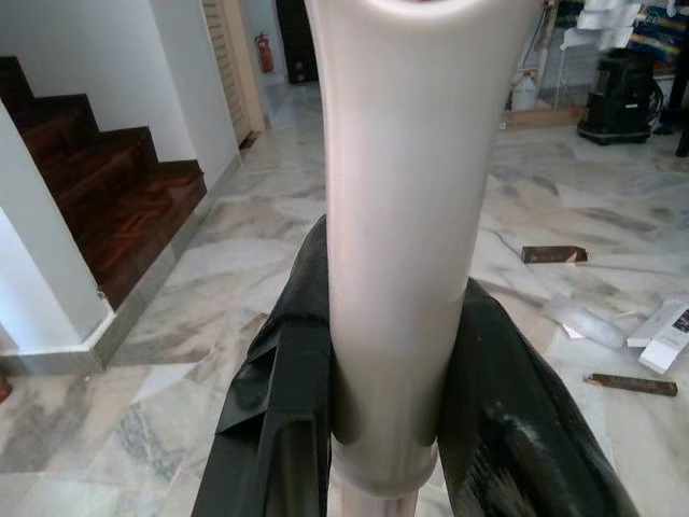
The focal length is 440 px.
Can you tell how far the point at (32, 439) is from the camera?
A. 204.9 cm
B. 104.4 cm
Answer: B
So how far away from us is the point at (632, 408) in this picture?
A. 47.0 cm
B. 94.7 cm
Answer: B
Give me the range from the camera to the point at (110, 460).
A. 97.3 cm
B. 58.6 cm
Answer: A
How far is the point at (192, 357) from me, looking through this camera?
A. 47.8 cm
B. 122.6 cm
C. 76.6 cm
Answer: B
